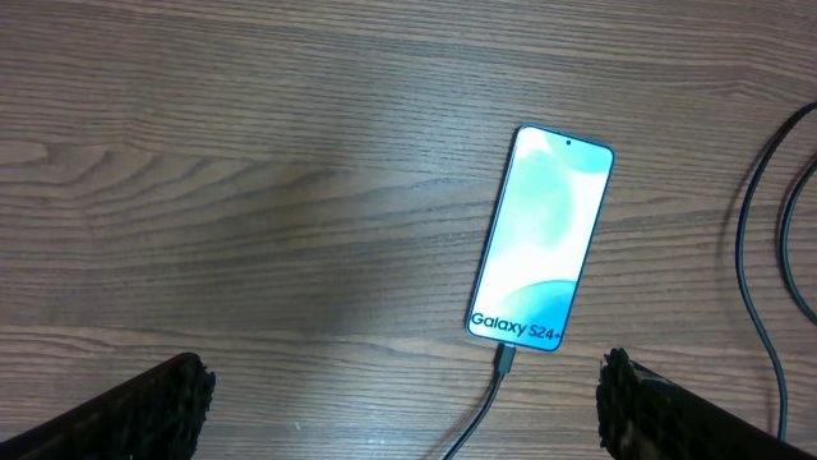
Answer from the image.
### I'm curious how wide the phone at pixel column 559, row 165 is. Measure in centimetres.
around 7 cm

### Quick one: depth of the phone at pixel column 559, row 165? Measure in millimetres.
around 298 mm

